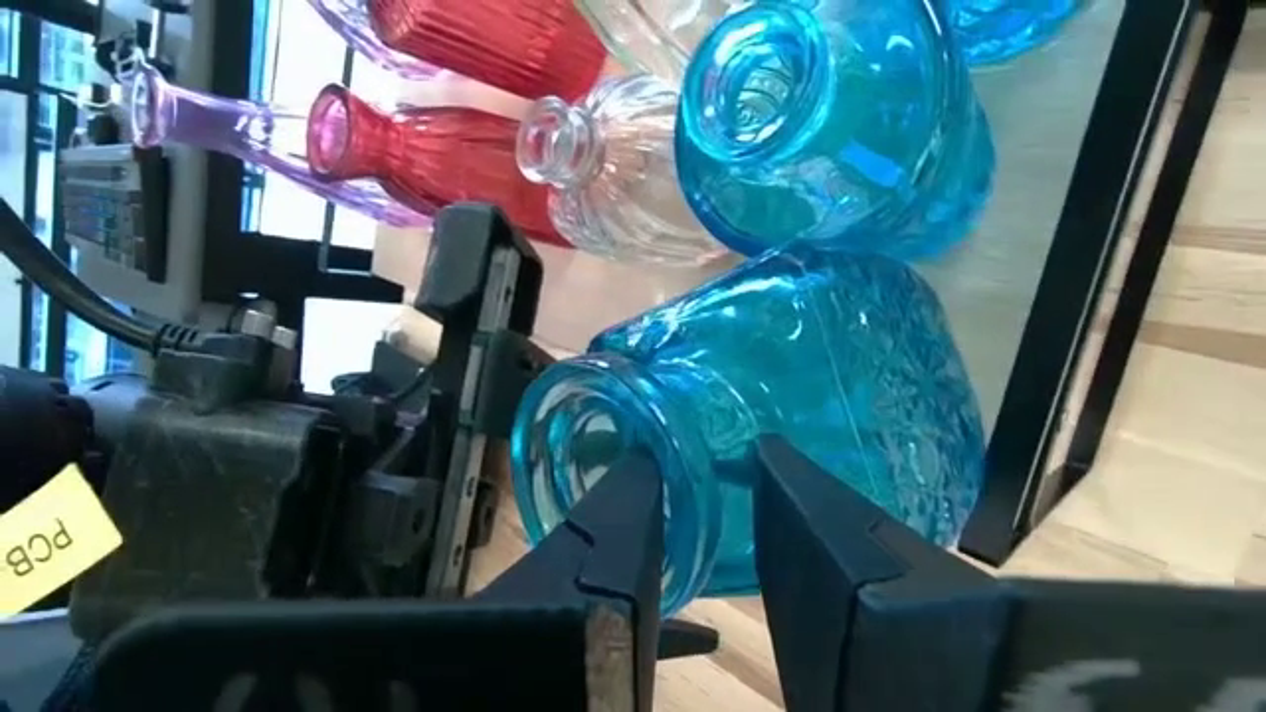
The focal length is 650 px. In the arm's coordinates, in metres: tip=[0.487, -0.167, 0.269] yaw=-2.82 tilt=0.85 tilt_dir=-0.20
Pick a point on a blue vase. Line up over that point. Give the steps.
Blue vase: pixel (802, 353)
Spot straight below the gripper: (707, 465)
Offset right in the picture ≈ 0.002 m
Offset up in the picture ≈ 0.019 m
Picture right, in the arm's axes = (cos(yaw), sin(yaw)) = (cos(-2.82), sin(-2.82)) = (-0.949, -0.316)
Picture up, in the arm's axes = (-sin(yaw), cos(yaw)) = (0.316, -0.949)
Move = offset right * picture right + offset up * picture up = 0.002 * (-0.949, -0.316) + 0.019 * (0.316, -0.949) = (0.004, -0.019) m
Goal = tip + move = (0.487, -0.167) + (0.004, -0.019) = (0.491, -0.186) m
Length of the move = sqrt(0.004^2 + (-0.019)^2) = 0.019 m
Lined up before the move (within 0.02 m)? 0.019 < 0.02, so yes
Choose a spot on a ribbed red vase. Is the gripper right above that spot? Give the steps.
Ribbed red vase: pixel (438, 151)
Spot straight below the gripper: (707, 465)
Offset right in the picture ≈ -0.171 m
Offset up in the picture ≈ 0.104 m
Picture right, in the arm's axes = (cos(yaw), sin(yaw)) = (cos(-2.82), sin(-2.82)) = (-0.949, -0.316)
Picture up, in the arm's axes = (-sin(yaw), cos(yaw)) = (0.316, -0.949)
Move = offset right * picture right + offset up * picture up = -0.171 * (-0.949, -0.316) + 0.104 * (0.316, -0.949) = (0.195, -0.045) m
Goal = tip + move = (0.487, -0.167) + (0.195, -0.045) = (0.682, -0.212) m
Length of the move = sqrt(0.195^2 + (-0.045)^2) = 0.200 m
Lined up (within 0.02 m)? 0.200 >= 0.02, so no
